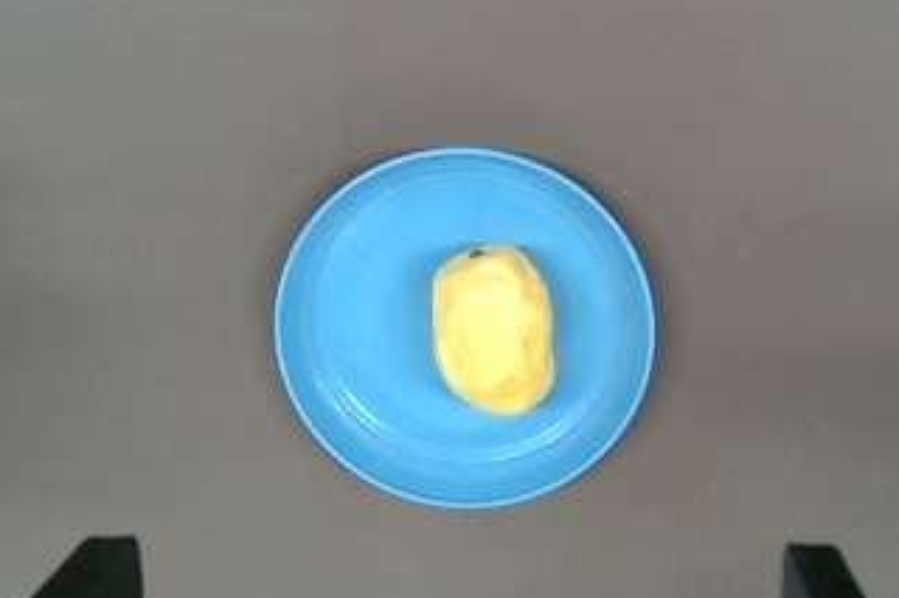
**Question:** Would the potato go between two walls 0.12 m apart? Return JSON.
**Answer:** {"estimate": true}

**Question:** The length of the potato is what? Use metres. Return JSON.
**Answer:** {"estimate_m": 0.087}

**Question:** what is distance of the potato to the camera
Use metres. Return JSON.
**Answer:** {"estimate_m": 0.542}

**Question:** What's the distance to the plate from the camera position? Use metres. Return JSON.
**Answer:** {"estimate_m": 0.587}

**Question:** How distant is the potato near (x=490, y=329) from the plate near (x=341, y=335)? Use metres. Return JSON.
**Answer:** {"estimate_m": 0.095}

